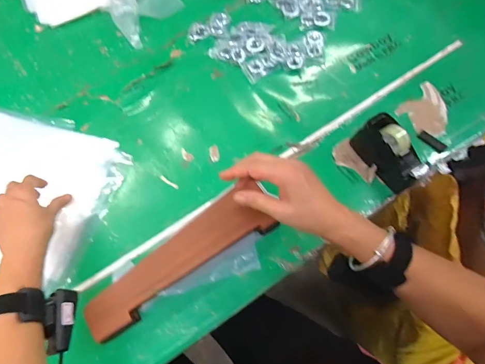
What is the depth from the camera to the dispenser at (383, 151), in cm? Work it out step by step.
Edge pixels: (364, 125), (416, 182)
True size parallel to the image plane: about 11.9 cm
Size in pixels = sqrt((416 - 364)^2 + (182 - 125)^2) = 77 px
Focal length: about 330 px
Distance = focal length * true size / size in pixels = 330 * 11.9 / 77 = 51.0 cm
